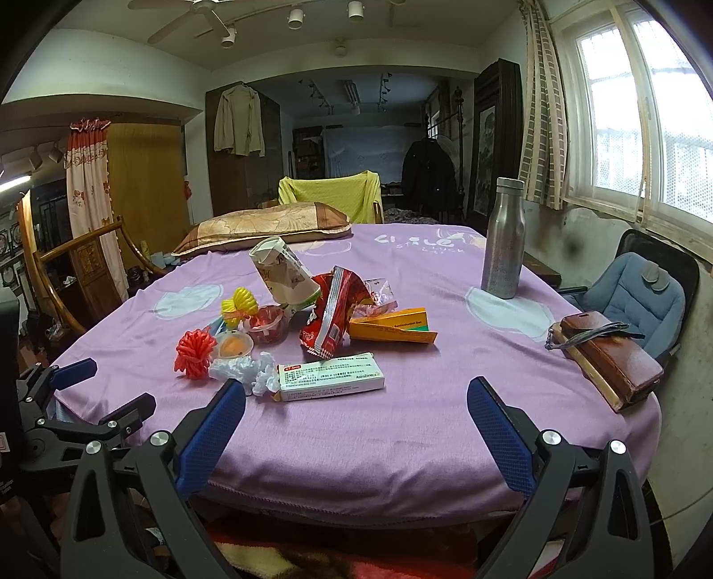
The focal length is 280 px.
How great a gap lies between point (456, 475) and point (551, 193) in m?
1.512

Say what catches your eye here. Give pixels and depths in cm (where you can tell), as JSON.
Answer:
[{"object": "white medicine box", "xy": [332, 383], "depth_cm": 25.3}, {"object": "brown wallet", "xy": [611, 356]}, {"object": "pillow", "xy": [263, 227], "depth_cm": 82.2}, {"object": "steel bottle", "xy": [504, 241], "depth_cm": 41.2}]

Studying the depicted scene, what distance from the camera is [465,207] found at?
7.716 feet

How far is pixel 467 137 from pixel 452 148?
242 millimetres

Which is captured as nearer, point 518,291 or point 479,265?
point 518,291

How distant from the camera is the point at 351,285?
0.316 metres

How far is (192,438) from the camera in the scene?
0.068m

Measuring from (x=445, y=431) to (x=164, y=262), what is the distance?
8.225 ft

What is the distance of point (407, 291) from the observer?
48.0 cm

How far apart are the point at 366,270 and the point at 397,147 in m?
5.109

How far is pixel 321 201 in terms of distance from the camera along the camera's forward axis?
4.880 feet

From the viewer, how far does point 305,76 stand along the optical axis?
6.737 ft

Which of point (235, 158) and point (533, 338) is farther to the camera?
point (235, 158)

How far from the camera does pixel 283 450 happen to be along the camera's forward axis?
0.638 ft

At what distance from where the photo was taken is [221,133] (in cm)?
196.8

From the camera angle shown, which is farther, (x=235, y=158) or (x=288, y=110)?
(x=288, y=110)

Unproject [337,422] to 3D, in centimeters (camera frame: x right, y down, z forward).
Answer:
(-1.8, 10.5, 22.4)

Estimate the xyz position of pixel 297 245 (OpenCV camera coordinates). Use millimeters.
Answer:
(-184, -176, 810)
